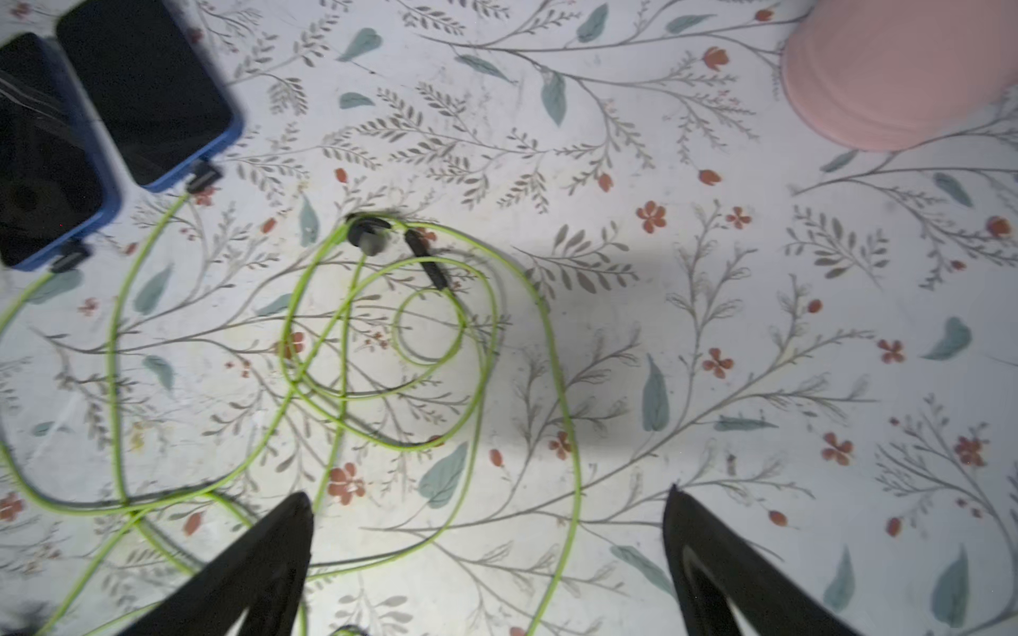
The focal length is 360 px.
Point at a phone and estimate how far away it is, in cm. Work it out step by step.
Position in the image: (167, 113)
Opposite edges: (97, 112), (196, 52)
Apparent size = √((196 − 97)² + (112 − 52)²) = 116 px
True size ≈ 7.1 cm
Depth = focal length × true size ÷ apparent size = 360 × 7.1 ÷ 116 = 22.0 cm
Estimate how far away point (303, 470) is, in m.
0.181
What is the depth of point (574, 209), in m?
0.200
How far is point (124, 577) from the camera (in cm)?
17.7
